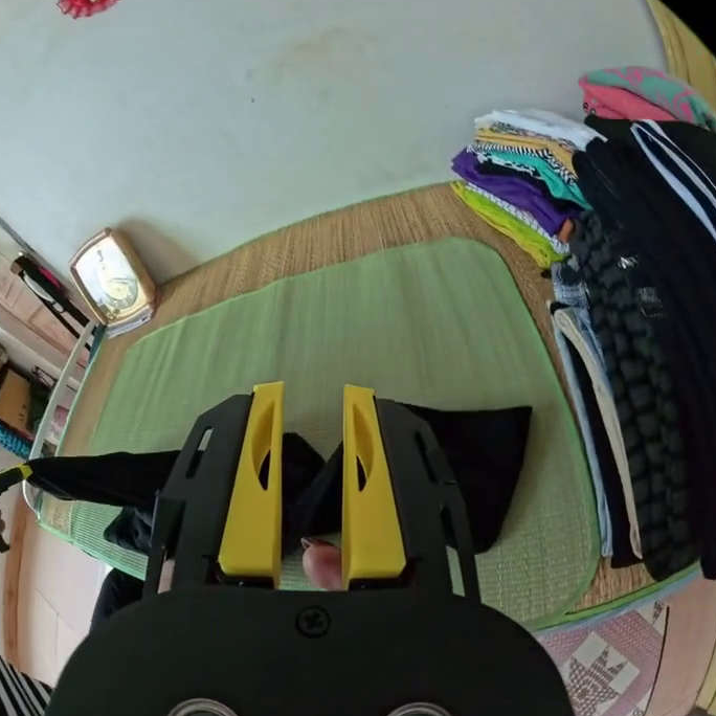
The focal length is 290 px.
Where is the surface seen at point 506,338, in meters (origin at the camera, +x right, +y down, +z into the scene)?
(0.215, -0.032, 0.402)

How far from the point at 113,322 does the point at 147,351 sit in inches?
14.26

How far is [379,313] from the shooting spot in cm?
49.5

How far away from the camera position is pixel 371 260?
1.901 ft

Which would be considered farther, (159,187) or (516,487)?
(159,187)

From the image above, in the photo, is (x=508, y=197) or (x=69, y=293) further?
(x=69, y=293)

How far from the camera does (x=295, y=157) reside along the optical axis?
0.61 m

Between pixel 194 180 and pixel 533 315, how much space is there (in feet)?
2.69

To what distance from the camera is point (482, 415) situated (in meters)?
0.35

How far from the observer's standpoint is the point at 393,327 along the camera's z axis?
47.1 centimetres

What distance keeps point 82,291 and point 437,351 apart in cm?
117.5

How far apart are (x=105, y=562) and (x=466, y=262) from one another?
92.5 centimetres

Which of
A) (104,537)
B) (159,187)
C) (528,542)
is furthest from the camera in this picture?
(159,187)

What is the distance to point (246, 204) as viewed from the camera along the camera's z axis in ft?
2.30

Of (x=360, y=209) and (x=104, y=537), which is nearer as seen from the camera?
(x=104, y=537)

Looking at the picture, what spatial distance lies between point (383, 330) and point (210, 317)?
17.38 inches

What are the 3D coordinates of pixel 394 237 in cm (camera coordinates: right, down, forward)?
(8.1, -25.7, 60.4)

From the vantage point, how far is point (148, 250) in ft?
2.50

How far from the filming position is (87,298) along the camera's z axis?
0.77 m

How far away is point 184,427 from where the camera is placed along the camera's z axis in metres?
0.49

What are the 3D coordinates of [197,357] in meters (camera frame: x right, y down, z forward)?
(-0.359, -0.008, 0.594)

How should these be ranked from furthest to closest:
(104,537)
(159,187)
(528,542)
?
1. (159,187)
2. (104,537)
3. (528,542)

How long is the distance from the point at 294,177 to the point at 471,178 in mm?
414
